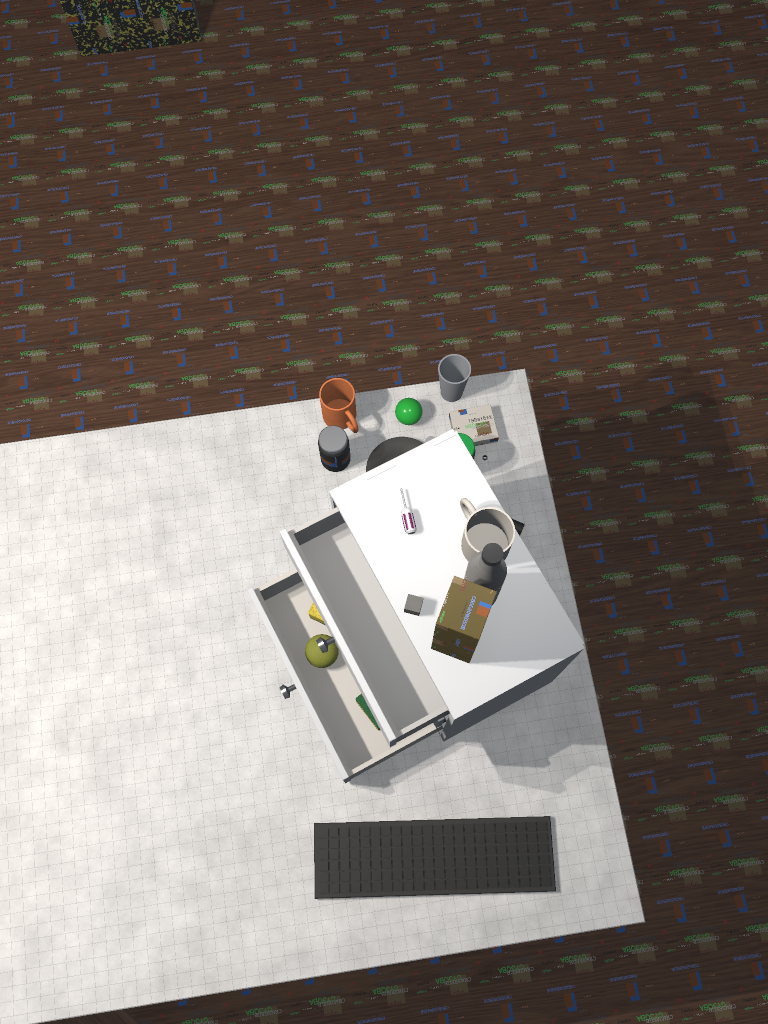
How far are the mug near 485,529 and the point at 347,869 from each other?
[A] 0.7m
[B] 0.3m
A

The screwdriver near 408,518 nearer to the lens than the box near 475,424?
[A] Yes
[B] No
A

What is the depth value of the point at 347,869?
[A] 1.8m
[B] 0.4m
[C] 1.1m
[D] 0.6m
A

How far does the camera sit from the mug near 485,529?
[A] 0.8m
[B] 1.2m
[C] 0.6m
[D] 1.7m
D

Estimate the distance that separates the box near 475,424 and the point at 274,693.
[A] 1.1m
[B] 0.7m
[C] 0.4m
B

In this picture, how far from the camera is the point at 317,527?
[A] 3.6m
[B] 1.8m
B

